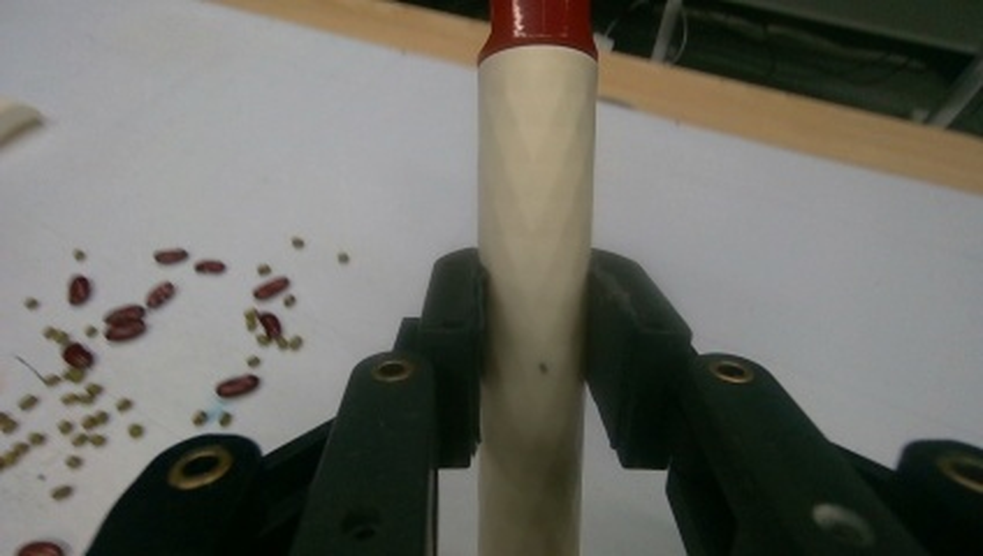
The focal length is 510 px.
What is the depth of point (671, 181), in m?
0.285
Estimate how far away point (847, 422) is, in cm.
20.0
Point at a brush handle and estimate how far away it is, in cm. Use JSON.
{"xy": [536, 232], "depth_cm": 8.9}
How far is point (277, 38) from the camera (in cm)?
38.2
